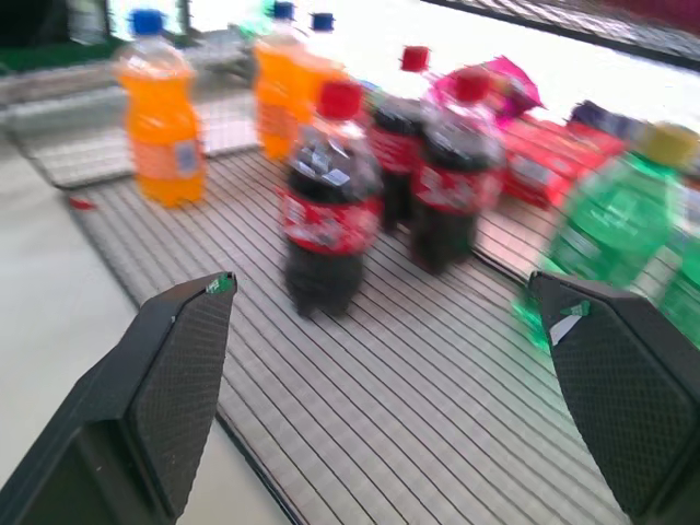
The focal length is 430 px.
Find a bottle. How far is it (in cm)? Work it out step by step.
Position in the image: (154, 73)
Edges: (126, 113), (191, 101)
Size in the image = √((191 − 126)² + (113 − 101)²) = 66 px
Actual size ≈ 5.3 cm
Depth = focal length × actual size / size in the image = 430 × 5.3 / 66 = 34.5 cm
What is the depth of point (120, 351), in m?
0.066
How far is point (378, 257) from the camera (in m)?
0.387
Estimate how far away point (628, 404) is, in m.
0.068
